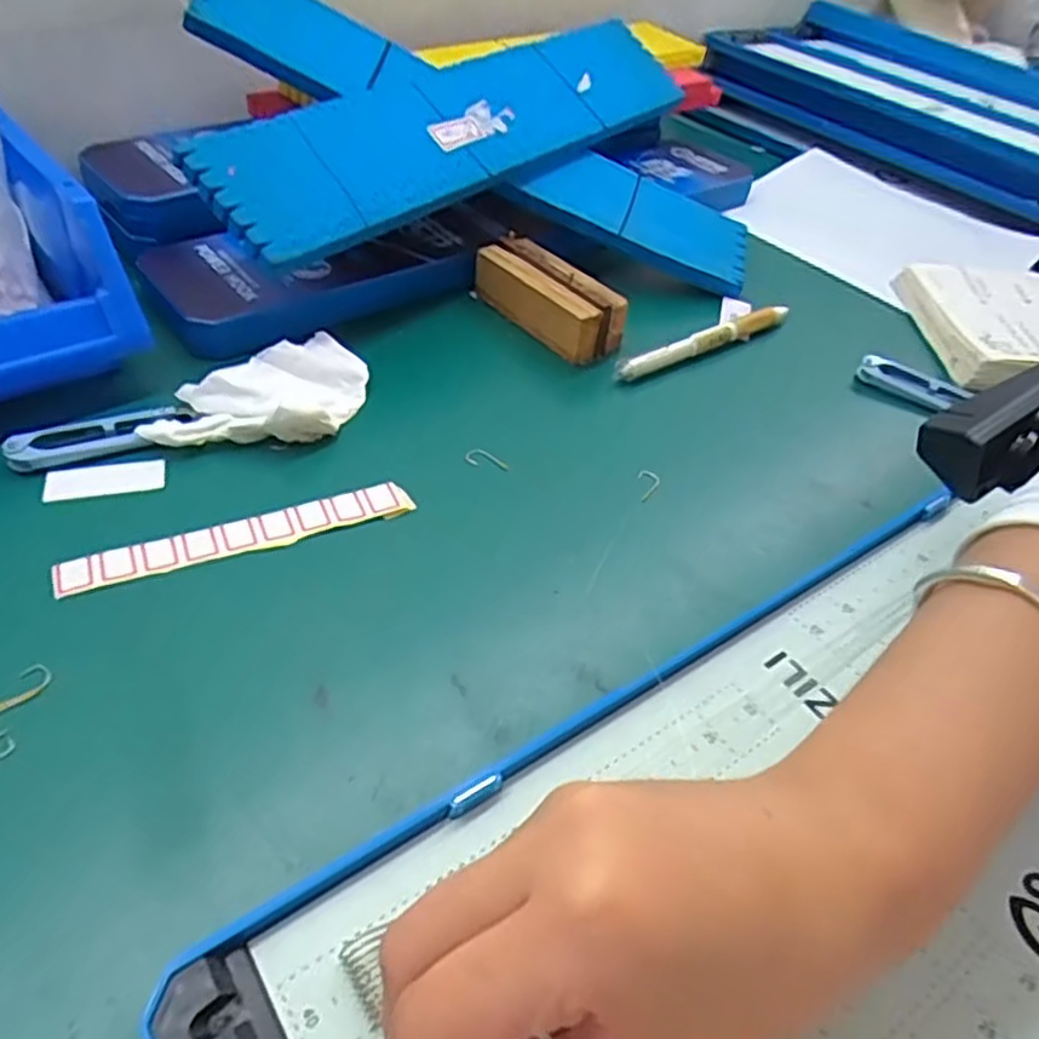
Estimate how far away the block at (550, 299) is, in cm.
44.3
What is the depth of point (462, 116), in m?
0.457
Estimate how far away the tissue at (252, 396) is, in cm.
36.8
